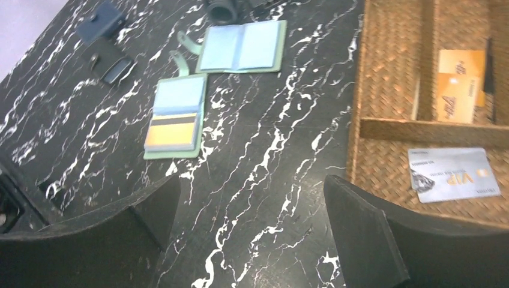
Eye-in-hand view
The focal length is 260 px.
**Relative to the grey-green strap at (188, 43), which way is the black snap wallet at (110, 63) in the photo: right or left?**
Left.

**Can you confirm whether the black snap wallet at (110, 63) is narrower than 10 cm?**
Yep.

